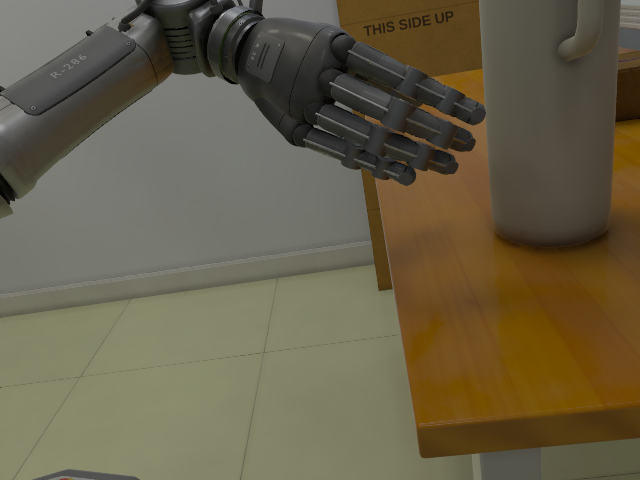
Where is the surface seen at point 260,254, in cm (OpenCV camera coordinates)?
(-23.2, 5.6, 219.0)

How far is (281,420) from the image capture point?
4.772 ft

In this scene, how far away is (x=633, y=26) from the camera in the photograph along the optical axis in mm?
1184

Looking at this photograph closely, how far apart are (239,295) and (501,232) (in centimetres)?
171.4

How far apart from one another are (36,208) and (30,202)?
3.0 cm

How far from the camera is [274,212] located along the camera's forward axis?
211.9 centimetres

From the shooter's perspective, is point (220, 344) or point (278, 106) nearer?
point (278, 106)

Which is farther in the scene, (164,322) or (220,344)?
(164,322)

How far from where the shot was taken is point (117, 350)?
1915 millimetres

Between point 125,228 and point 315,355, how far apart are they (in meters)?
0.950

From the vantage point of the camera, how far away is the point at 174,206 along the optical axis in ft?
6.944

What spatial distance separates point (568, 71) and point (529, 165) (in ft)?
0.248

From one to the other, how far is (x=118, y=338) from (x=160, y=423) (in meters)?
0.562

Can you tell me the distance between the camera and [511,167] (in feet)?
1.514

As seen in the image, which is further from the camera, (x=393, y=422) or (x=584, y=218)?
(x=393, y=422)

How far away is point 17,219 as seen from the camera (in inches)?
84.58

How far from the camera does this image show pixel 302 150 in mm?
2022

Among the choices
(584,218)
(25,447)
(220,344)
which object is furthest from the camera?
(220,344)

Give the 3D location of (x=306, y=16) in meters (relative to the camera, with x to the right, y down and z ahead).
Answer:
(-0.044, -0.732, 1.843)

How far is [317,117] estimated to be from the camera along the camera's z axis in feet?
1.358

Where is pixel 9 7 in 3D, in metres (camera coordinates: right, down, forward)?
(-1.020, -0.763, 1.847)

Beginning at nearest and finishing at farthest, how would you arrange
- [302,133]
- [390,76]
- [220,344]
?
1. [390,76]
2. [302,133]
3. [220,344]

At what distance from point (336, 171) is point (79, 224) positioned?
1004mm
